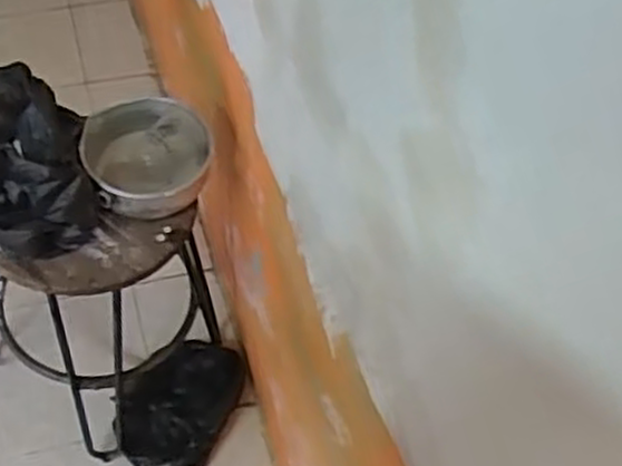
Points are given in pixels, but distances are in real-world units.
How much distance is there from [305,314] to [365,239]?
315 millimetres

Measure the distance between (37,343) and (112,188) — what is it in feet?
1.960

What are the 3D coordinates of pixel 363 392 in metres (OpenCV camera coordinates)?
(0.055, 0.171, 0.925)

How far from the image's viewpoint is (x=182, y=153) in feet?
3.966

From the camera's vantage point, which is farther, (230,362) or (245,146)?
(230,362)

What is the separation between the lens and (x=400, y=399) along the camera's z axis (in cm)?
80.7

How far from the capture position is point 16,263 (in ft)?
3.735

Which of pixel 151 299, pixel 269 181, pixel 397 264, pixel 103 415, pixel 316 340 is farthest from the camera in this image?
pixel 151 299

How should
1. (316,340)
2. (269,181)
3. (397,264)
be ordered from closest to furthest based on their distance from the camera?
(397,264) < (316,340) < (269,181)

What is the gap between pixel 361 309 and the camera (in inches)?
36.00

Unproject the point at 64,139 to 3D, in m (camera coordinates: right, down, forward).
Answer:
(-0.339, -0.128, 1.130)

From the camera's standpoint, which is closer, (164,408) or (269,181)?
(269,181)

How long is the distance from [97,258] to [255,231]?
0.848 feet

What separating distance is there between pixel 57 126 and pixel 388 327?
57.7cm

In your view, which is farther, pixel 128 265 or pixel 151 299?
pixel 151 299

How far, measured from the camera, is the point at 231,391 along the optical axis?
149.7 centimetres

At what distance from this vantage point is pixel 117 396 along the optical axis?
144.5 centimetres

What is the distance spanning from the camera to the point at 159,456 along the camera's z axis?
144.9 cm

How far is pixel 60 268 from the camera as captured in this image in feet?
3.690

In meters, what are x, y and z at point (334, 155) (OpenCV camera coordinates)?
(0.023, -0.080, 0.879)

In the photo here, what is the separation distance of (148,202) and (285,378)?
0.332 meters

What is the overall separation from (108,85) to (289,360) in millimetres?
1140

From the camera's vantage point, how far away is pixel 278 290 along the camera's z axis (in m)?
1.233
